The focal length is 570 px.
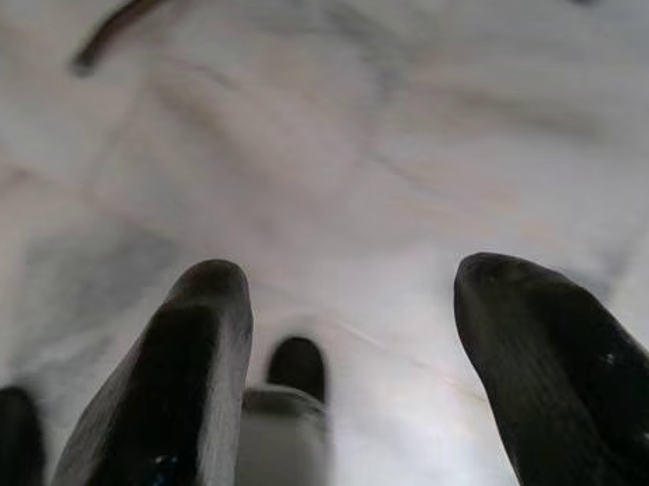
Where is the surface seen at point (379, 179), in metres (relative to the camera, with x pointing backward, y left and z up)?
(-0.654, -0.062, 0.073)

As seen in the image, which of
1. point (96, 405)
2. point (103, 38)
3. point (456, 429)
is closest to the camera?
point (96, 405)

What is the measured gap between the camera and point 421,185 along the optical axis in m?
0.654

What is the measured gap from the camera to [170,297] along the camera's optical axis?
0.084 m

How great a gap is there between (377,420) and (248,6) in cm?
55.5

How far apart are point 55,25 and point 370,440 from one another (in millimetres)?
716

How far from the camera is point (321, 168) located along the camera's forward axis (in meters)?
0.660

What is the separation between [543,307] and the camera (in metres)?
0.076

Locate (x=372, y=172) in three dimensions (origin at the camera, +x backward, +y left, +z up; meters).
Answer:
(-0.656, -0.054, 0.081)

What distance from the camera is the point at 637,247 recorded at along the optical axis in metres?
0.645

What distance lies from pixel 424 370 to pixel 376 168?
0.232 m

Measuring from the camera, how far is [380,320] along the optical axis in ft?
2.060

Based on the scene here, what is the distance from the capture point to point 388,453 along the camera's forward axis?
606mm

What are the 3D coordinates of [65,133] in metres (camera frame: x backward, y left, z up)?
(-0.751, 0.354, 0.149)

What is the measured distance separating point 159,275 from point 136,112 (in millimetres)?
237

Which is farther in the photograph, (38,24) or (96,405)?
(38,24)

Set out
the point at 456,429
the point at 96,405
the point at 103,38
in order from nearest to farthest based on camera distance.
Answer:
the point at 96,405
the point at 456,429
the point at 103,38

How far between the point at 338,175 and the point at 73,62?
17.18 inches

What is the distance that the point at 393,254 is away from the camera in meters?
0.639

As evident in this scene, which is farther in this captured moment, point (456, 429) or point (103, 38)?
point (103, 38)

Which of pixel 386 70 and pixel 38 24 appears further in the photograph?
pixel 38 24

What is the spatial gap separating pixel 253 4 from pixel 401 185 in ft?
1.092

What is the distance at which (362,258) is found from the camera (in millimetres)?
639
